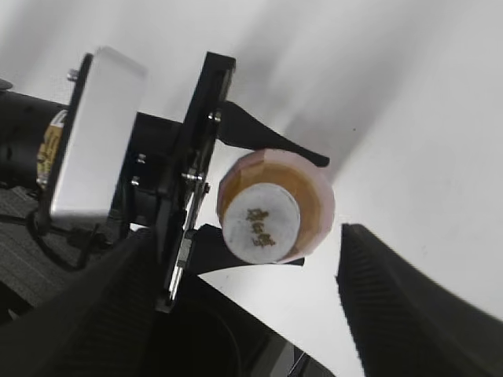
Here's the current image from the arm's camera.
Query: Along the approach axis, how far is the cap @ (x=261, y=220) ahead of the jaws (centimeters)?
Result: Something like 2.2 cm.
